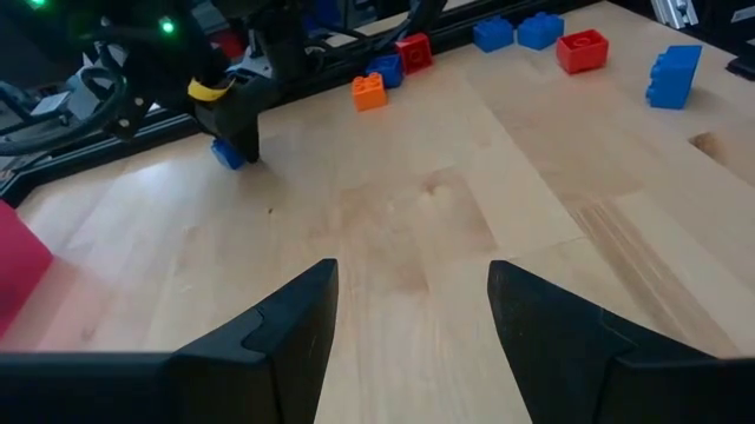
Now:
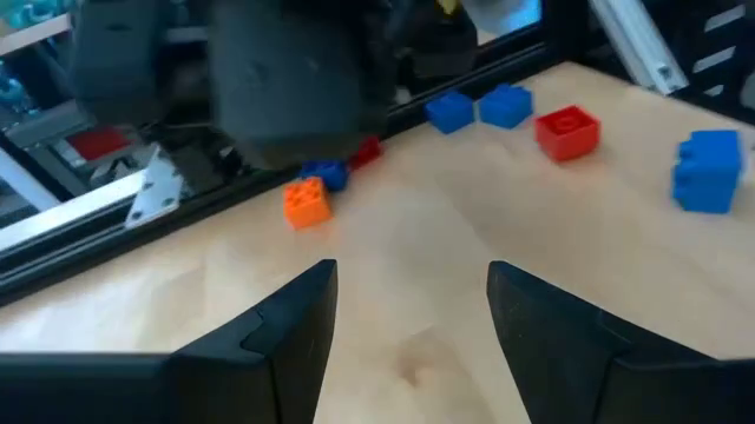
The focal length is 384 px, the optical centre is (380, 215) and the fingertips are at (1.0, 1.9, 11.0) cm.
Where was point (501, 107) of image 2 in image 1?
[536, 32]
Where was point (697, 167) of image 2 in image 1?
[664, 71]
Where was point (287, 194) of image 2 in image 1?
[355, 83]
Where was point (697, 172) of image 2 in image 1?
[664, 75]
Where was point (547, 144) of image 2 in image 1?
[564, 58]
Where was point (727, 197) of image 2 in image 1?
[683, 96]
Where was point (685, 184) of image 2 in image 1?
[655, 86]
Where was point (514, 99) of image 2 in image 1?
[547, 25]
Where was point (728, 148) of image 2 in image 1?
[691, 58]
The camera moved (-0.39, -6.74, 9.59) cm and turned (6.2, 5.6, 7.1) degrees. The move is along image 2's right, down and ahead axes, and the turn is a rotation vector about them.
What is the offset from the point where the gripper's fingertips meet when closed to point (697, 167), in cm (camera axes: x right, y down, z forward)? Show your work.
In image 1: (664, 71)
Lens distortion: small
Corrected for the turn = (664, 71) rotated by (-6.2, -5.6, -7.1) degrees = (586, 96)
Shift in x = 586 − 697 = -111 px
Pixels from centre = 586 − 380 = 206 px
Depth = (focal length × move right − pixels from centre × move ahead) ÷ shift = (384 × (-0.39) − 206 × 9.59) ÷ (-111) = (-149.76 − 1975.54) ÷ (-111) = -2125.3 ÷ (-111) = 19.1 cm
Right of the camera ≈ 16.0 cm
Down from the camera ≈ -2.4 cm
From the fingertips = (right, down, depth) − fingertips = (16.0, -2.4, 19.1) − (1.0, 1.9, 11.0) = (15.0, -4.3, 8.1) cm
Between the fingers? no
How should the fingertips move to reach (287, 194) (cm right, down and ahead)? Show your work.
In image 1: (355, 83)
Lens distortion: small
Corrected for the turn = (355, 83) rotated by (-6.2, -5.6, -7.1) degrees = (305, 133)
Shift in y = 133 − 194 = -61 px
Pixels from centre = 133 − 215 = -82 px
Depth = (focal length × move down − pixels from centre × move ahead) ÷ shift = (384 × (-6.74) − (-82) × 9.59) ÷ (-61) = (-2588.16 − (-786.38)) ÷ (-61) = -1801.78 ÷ (-61) = 29.5 cm
Right of the camera = (x − centre x) × depth ÷ focal length = (287 − 380) × 29.5 ÷ 384 = -7.1 cm
Down from the camera = (y − centre y) × depth ÷ focal length = (194 − 215) × 29.5 ÷ 384 = -1.6 cm
From the fingertips = (right, down, depth) − fingertips = (-7.1, -1.6, 29.5) − (1.0, 1.9, 11.0) = (-8.1, -3.5, 18.5) cm
Between the fingers? no
